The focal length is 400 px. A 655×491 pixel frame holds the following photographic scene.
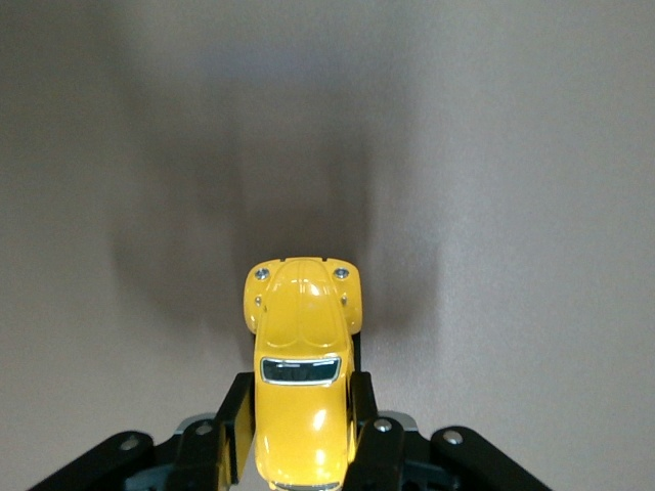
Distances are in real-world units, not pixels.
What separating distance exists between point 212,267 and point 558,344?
0.497 feet

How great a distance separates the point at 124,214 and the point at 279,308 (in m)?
0.083

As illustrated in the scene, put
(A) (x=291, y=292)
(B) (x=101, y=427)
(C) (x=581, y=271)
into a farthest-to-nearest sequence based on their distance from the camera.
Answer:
1. (B) (x=101, y=427)
2. (C) (x=581, y=271)
3. (A) (x=291, y=292)

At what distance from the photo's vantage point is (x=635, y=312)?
0.163 meters

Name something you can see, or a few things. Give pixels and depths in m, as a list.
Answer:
- yellow beetle car (298,358): 0.134 m

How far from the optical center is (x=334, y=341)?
136mm

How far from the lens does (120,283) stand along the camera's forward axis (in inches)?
6.77

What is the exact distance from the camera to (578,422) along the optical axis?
17.3 centimetres

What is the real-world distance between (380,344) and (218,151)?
10.6 cm

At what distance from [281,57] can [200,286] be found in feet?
0.328

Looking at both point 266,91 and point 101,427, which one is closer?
point 266,91

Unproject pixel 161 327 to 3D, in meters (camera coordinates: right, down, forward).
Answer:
(-0.075, 0.036, 0.175)

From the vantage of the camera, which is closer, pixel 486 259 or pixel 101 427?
pixel 486 259

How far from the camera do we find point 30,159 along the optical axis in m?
0.164

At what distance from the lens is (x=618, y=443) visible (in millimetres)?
173

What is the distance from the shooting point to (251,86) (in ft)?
0.511

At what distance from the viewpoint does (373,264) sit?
16.6cm

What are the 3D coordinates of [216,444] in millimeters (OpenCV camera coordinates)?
(-31, 54, 107)
